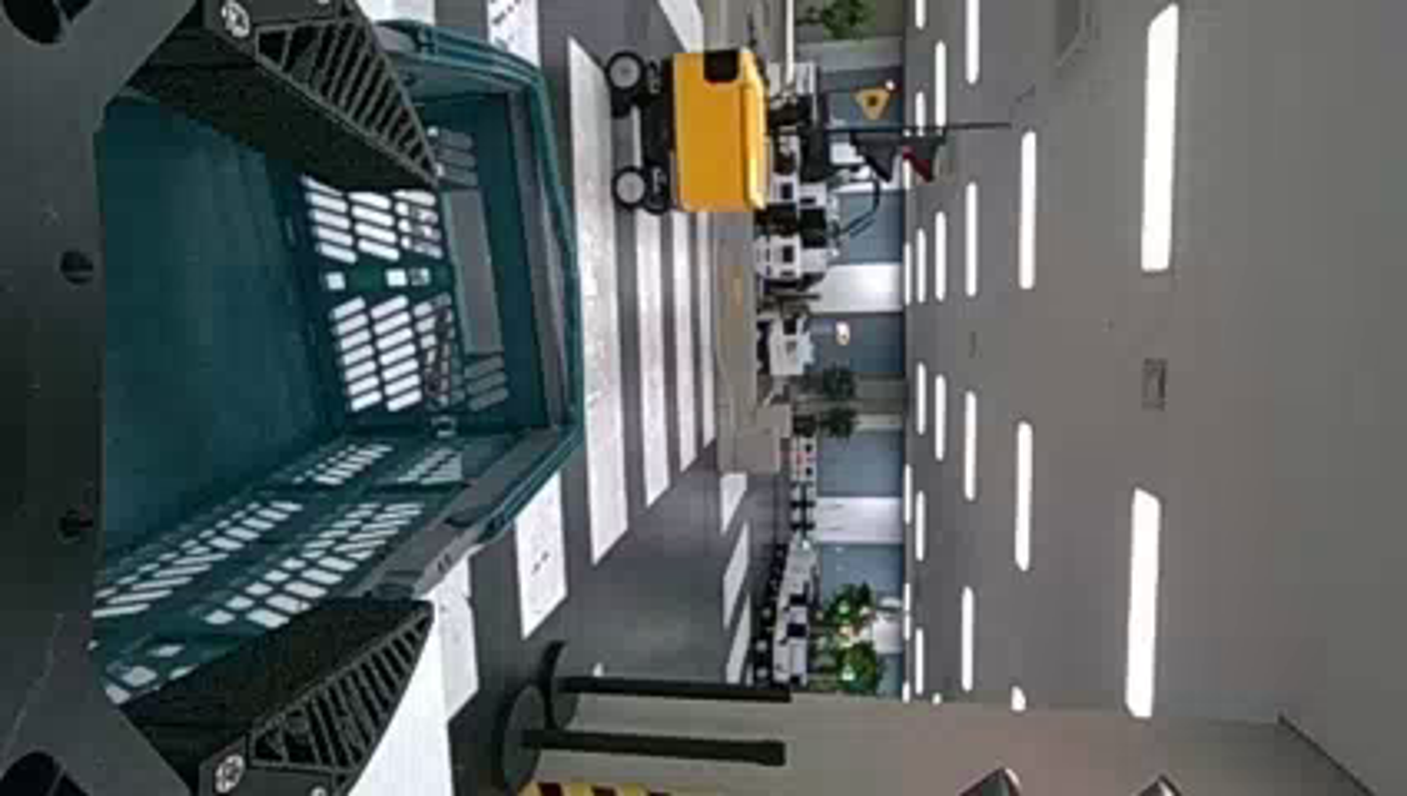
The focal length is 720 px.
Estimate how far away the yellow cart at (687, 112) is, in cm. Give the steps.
Actual span ≈ 70.6 cm
Edges: (686, 55), (691, 211)
Apparent span = √((691 - 686)² + (211 - 55)²) = 156 px
Distance = focal length × actual span / apparent span = 720 × 70.6 / 156 = 325.8 cm
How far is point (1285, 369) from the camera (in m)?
2.62
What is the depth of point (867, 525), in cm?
1388.5
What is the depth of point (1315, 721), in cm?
246.4
